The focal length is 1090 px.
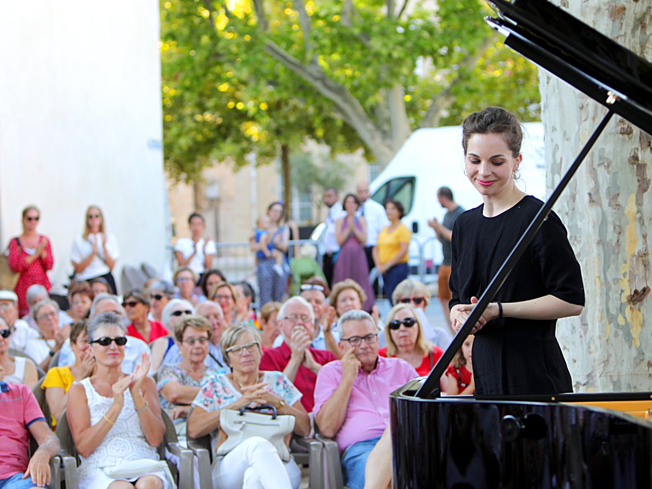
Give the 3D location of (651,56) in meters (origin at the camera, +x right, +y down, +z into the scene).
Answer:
(1.39, -0.80, 4.71)

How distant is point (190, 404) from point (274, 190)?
37.3 meters

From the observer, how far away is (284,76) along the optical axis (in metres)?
21.5

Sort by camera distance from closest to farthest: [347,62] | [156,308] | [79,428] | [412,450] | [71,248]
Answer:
1. [412,450]
2. [79,428]
3. [156,308]
4. [71,248]
5. [347,62]

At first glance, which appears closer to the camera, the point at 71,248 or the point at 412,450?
the point at 412,450

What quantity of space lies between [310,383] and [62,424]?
1.56 metres

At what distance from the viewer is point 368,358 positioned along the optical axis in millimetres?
6062

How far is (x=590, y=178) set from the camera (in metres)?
4.71

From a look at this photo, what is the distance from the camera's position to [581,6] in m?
4.67

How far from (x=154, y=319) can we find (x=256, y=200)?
3436 centimetres

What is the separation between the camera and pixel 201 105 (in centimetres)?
2694

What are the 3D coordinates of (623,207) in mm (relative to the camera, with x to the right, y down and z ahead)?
(1258, -159, 4665)

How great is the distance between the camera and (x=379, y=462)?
17.6ft

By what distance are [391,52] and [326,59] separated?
2.23 meters

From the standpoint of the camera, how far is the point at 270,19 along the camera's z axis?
86.7 feet

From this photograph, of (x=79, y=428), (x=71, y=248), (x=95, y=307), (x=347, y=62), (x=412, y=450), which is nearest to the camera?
(x=412, y=450)

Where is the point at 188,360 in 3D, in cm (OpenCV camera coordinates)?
(-83, 70, 652)

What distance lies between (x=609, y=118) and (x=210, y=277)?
7.00 meters

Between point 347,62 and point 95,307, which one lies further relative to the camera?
point 347,62

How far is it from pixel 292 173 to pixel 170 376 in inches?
1409

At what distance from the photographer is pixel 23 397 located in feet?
18.4

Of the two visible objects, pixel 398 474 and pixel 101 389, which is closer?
pixel 398 474

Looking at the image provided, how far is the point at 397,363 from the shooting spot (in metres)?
6.17
